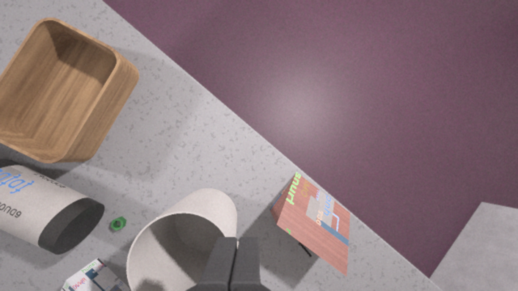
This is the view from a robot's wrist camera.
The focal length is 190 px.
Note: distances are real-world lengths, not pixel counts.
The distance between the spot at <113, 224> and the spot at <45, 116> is 15.2 centimeters.
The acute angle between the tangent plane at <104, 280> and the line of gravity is 0°.
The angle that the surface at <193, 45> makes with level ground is 0°.
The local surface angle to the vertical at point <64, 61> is 90°.
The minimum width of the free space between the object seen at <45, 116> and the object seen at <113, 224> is 7.8 centimeters.
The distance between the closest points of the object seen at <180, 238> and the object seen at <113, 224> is 5.8 centimeters.
